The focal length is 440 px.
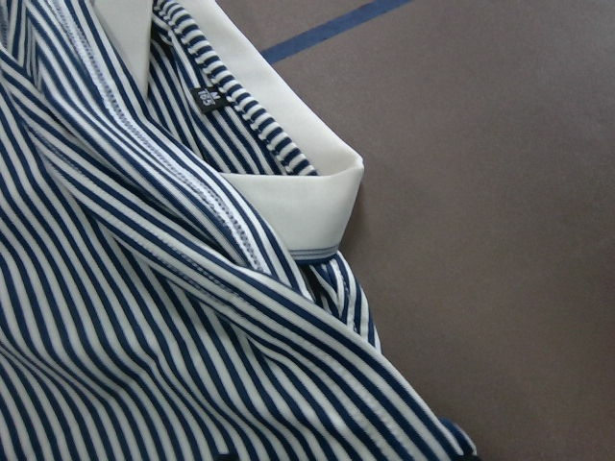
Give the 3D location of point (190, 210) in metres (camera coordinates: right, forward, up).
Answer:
(-0.048, 0.182, 0.007)

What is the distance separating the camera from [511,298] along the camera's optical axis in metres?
0.19

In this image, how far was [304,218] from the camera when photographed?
19.1cm

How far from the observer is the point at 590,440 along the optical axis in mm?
168

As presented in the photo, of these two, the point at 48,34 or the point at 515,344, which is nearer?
the point at 515,344

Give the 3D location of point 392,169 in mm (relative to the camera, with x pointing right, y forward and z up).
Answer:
(40, 210, 28)

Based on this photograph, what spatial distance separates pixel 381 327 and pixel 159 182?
0.11m

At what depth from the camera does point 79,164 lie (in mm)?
200

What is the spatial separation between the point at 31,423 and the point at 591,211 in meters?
0.25

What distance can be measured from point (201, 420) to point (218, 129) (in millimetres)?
130

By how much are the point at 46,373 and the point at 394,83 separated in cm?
20.7

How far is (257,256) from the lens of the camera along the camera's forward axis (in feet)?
0.59

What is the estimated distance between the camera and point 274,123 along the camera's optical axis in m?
0.21

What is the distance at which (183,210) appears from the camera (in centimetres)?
18.3

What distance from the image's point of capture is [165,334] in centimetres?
17.9

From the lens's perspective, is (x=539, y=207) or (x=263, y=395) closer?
(x=263, y=395)

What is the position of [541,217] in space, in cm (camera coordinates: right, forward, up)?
(10.4, 19.9, 0.5)

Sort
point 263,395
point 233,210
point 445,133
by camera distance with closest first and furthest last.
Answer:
point 263,395 < point 233,210 < point 445,133

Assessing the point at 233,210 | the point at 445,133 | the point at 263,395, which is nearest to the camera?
the point at 263,395

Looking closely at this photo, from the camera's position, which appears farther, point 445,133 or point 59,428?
point 445,133

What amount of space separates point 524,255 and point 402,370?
0.240 ft

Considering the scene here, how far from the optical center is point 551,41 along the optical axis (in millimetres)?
227

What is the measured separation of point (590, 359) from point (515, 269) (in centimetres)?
4.5
